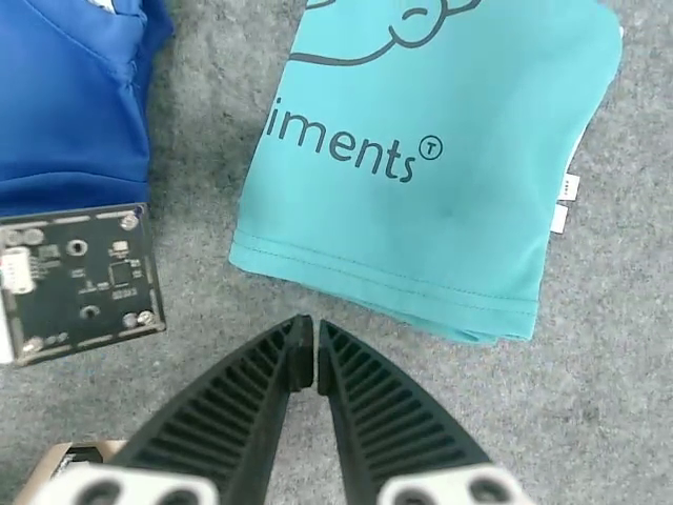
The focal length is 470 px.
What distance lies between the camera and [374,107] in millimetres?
219

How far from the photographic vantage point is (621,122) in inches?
12.48

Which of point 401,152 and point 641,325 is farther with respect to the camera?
point 641,325

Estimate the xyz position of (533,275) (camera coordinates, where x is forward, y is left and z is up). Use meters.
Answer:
(0.218, -0.086, -0.010)

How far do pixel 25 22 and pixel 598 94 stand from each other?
0.891ft

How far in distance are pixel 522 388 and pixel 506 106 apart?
18.7 centimetres

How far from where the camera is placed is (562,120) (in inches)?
8.85

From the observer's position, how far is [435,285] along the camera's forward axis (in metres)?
0.222

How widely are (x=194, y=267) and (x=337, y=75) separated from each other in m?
0.128

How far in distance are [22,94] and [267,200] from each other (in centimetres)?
12.5

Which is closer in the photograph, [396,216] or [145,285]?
[145,285]

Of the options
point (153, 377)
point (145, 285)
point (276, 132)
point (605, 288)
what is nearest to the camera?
point (145, 285)

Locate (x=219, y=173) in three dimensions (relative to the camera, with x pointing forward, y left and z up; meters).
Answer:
(0.261, 0.070, 0.044)

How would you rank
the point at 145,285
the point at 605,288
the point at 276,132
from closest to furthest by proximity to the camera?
the point at 145,285, the point at 276,132, the point at 605,288

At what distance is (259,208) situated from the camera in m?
0.216

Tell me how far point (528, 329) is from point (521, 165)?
0.252 feet

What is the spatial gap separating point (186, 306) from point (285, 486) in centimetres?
12.2

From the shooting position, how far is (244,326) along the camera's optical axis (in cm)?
27.0

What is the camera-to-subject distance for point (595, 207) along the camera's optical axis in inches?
12.48

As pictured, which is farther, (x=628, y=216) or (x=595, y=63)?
(x=628, y=216)

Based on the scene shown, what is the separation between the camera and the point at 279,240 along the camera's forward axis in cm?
21.8

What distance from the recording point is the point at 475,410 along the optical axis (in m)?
0.308

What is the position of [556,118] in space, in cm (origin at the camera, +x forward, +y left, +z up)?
(22.4, -9.9, 6.3)
